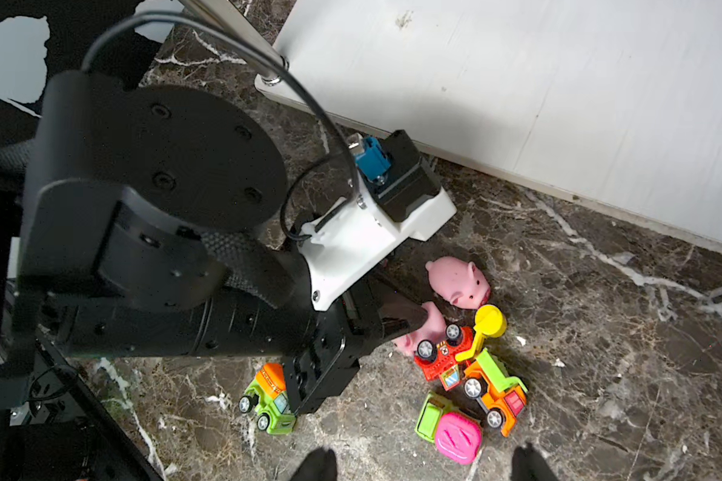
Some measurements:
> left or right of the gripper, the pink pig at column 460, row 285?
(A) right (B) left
A
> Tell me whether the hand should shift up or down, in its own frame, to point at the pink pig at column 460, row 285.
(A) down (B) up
A
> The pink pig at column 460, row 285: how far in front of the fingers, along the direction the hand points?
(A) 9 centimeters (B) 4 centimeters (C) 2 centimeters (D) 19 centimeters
D
